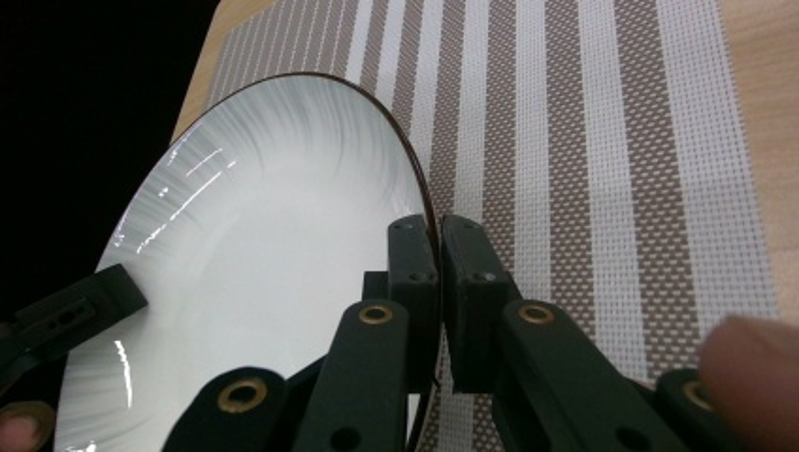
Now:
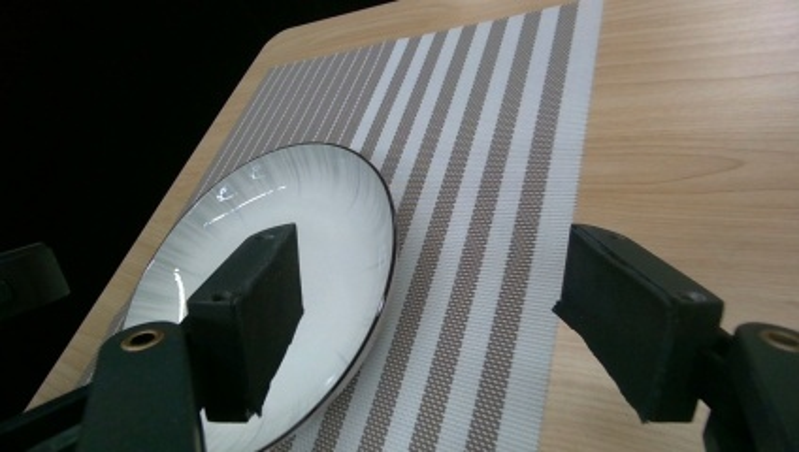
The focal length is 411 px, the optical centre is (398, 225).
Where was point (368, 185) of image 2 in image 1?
[357, 122]
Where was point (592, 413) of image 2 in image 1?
out of view
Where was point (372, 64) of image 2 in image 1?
out of view
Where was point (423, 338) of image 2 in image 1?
hidden
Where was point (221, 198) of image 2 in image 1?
[157, 197]
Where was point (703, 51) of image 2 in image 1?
out of view
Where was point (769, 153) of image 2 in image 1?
out of view
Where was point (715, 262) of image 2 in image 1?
out of view
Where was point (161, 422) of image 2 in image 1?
on the gripper
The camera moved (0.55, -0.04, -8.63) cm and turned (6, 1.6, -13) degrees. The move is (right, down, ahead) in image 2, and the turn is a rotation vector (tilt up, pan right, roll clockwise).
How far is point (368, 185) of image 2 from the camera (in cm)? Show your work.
Match in image 1: (357, 122)
Lens distortion: small
With the camera's turn undone = (357, 122) rotated by (-6, -1.6, 13) degrees = (365, 159)
Parallax in y = 159 − 185 = -26 px
Pixels from centre = 159 − 225 = -66 px
Depth = (focal length × move down − pixels from centre × move ahead) / parallax = (411 × (-0.04) − (-66) × (-8.63)) / (-26) = (-16.44 − 569.58) / (-26) = -586.02 / (-26) = 22.5 cm
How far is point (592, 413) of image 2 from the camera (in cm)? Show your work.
Match in image 1: out of view, so can't triangulate
Estimated depth ≈ 14.4 cm
